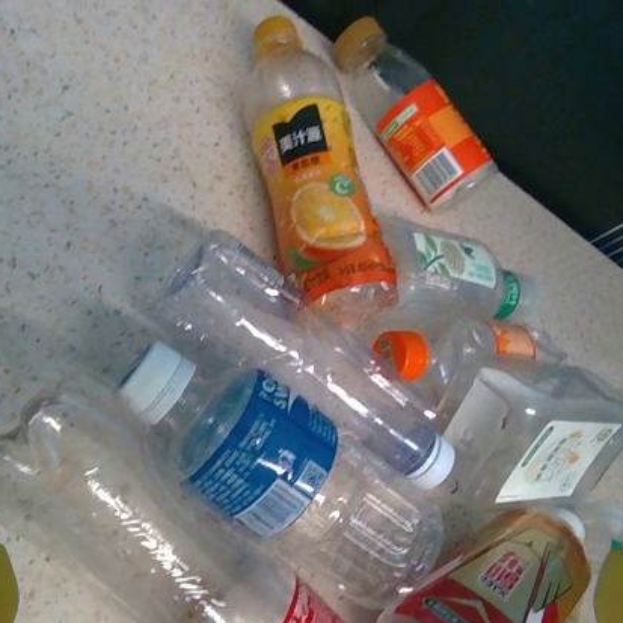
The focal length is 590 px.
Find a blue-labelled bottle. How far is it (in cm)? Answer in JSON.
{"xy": [263, 453], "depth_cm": 23.5}
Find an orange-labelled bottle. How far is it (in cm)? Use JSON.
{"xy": [424, 128], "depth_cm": 43.6}
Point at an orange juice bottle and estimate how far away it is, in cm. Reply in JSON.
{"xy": [319, 189], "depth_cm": 32.6}
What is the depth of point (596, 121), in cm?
55.1
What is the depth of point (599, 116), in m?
0.546
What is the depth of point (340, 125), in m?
0.344
